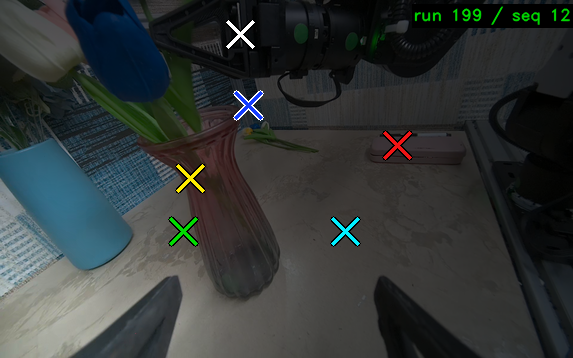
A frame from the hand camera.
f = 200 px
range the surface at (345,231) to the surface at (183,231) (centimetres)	31.4
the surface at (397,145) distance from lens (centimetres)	44.6
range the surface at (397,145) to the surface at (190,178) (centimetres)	44.1
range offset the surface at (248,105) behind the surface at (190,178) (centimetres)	68.0
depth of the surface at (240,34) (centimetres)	16.5
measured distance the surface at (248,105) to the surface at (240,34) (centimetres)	73.1
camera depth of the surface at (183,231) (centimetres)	41.0
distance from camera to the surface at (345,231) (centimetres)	32.3
